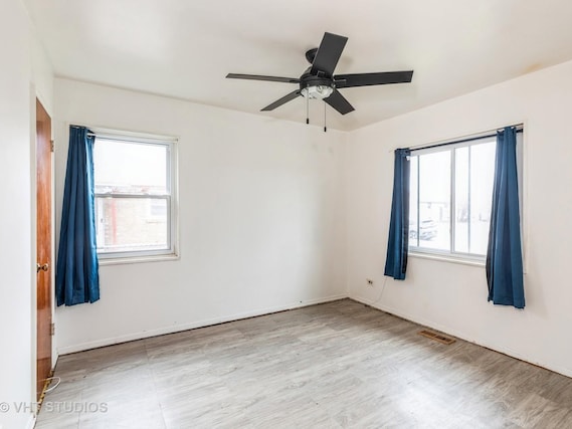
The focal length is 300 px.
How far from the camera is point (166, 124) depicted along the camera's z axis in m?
3.41

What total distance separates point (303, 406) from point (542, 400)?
1797mm

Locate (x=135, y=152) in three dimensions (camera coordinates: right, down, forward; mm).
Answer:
(-1678, -693, 3381)

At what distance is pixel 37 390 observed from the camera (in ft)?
7.08

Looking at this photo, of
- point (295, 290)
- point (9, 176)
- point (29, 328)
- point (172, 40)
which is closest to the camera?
point (9, 176)

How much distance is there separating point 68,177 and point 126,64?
3.89 ft

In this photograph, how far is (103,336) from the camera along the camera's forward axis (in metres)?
3.13

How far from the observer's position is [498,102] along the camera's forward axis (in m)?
3.03

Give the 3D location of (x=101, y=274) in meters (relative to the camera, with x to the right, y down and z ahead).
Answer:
(-1.90, 0.62, 3.12)

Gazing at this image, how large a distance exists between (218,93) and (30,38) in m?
1.63

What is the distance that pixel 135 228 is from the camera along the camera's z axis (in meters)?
3.39

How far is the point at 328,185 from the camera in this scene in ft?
15.4

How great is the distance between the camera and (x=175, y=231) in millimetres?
3539

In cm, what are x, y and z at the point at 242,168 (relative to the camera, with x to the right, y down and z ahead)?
(-56, -60, 392)

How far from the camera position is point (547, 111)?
8.89ft

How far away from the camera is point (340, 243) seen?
482cm

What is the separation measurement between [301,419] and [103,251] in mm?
2535

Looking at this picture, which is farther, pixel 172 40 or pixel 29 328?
pixel 172 40

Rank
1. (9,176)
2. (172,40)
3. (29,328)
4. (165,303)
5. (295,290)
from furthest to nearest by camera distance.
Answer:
(295,290)
(165,303)
(172,40)
(29,328)
(9,176)

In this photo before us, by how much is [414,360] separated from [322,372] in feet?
3.07

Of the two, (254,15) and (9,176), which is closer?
(9,176)

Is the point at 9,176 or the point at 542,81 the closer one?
the point at 9,176

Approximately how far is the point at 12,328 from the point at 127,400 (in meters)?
1.06
